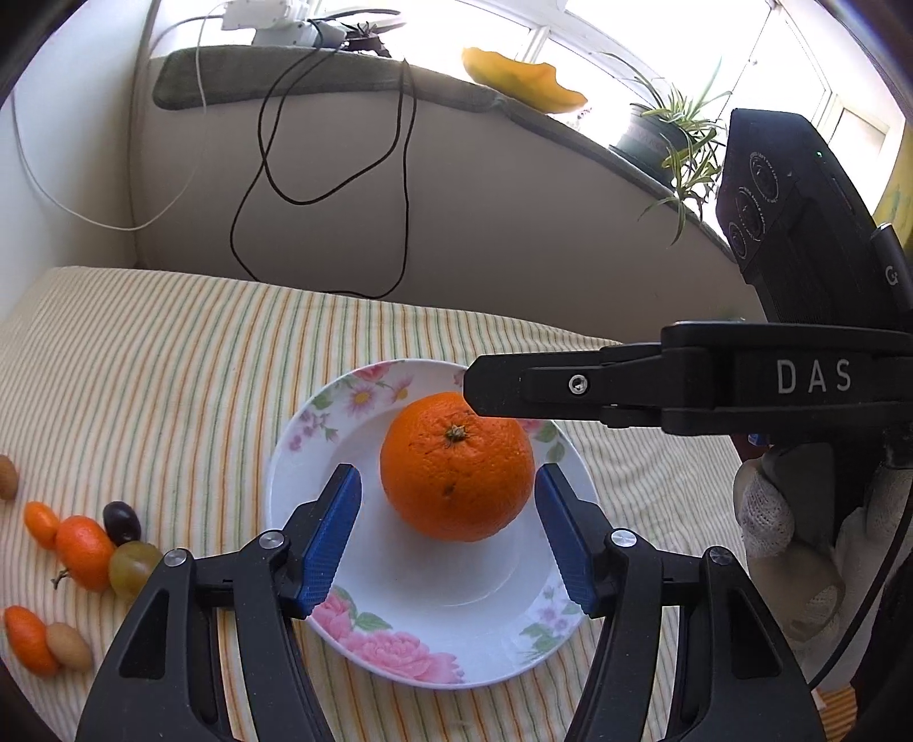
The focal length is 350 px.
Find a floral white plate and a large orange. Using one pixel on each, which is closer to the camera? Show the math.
Floral white plate: at (411, 645), depth ≈ 11.4 cm
Large orange: at (457, 466), depth ≈ 13.8 cm
Comparison: 11.4 < 13.8
Answer: floral white plate
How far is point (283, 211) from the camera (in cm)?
37.0
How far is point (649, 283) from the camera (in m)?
0.542
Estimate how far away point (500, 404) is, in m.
0.101
